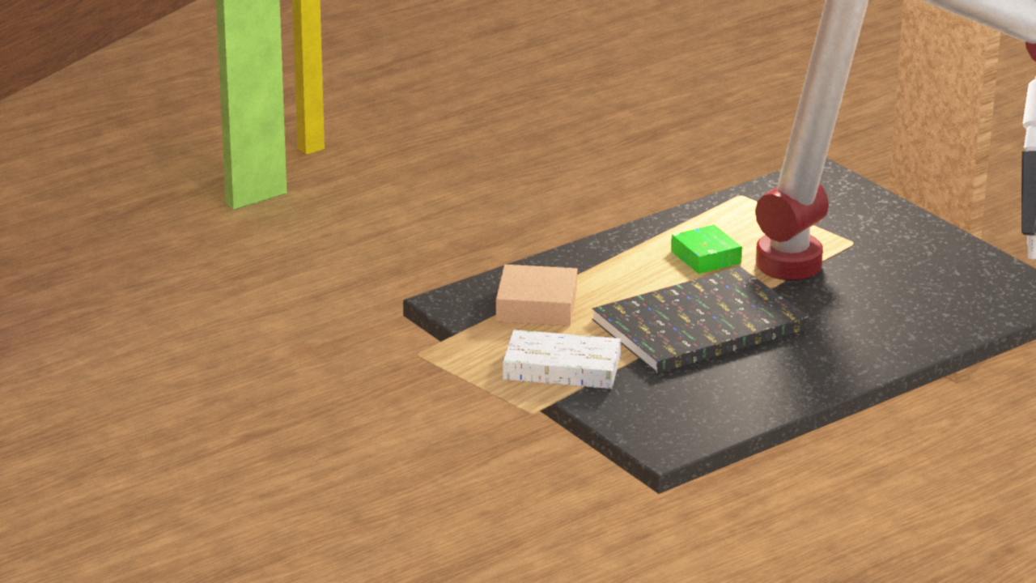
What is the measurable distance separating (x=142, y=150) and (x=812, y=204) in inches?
97.37

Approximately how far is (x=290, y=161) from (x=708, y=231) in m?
2.154

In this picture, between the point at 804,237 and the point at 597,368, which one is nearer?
the point at 597,368

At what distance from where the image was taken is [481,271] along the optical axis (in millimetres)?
5618

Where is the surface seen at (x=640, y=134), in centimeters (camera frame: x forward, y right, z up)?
(616.5, 26.4, 33.7)

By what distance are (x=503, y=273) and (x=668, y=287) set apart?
22.6 centimetres

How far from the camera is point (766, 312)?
3845 mm

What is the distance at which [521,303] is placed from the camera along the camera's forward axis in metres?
3.836

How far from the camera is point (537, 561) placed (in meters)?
4.735

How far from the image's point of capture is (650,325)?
12.514 feet

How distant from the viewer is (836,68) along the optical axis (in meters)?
3.791

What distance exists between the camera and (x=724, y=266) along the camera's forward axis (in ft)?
13.100

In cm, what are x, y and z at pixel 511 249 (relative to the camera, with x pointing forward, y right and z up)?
(569.9, -1.4, 8.3)

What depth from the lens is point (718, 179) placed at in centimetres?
597.9

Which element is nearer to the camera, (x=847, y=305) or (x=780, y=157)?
(x=847, y=305)

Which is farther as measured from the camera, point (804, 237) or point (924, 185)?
point (924, 185)

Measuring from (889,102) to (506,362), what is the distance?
9.140 ft
